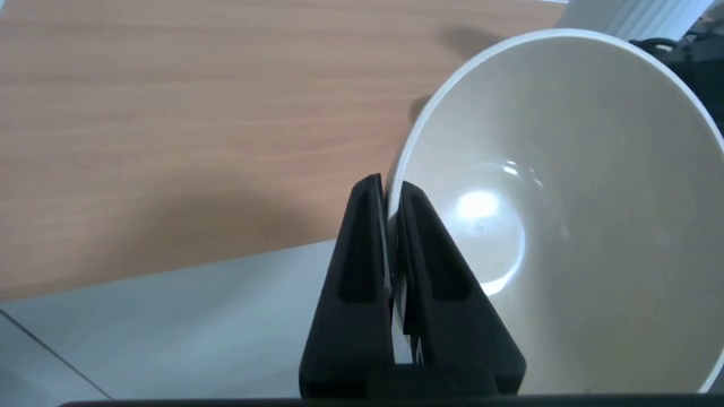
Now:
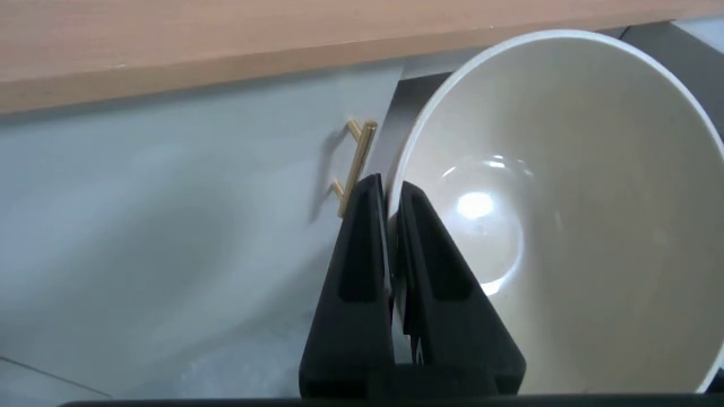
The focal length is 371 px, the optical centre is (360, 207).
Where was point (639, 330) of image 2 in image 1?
out of view
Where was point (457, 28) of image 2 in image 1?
hidden
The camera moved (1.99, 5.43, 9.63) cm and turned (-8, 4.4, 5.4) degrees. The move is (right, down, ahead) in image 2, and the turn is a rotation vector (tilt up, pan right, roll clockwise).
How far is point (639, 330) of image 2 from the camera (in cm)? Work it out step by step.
Match in image 1: out of view, so can't triangulate
Depth ~ 14.5 cm
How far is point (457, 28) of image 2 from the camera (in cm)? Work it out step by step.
Match in image 1: hidden, so can't triangulate
Depth ~ 30.6 cm
